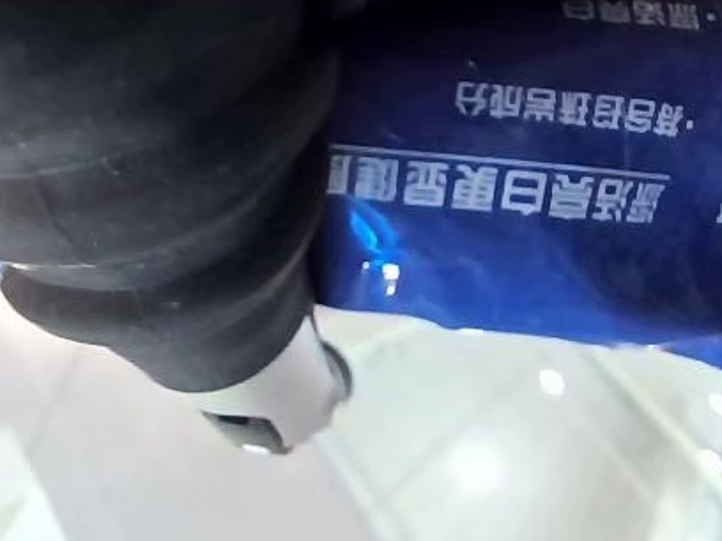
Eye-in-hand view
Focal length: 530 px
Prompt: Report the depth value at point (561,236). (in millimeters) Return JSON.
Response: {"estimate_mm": 92}

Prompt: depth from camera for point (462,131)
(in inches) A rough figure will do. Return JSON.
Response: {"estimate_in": 3}

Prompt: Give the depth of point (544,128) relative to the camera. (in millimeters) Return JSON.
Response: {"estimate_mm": 88}

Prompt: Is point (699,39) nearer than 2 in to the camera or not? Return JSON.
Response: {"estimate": false}

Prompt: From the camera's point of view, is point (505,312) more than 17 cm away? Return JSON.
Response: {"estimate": false}

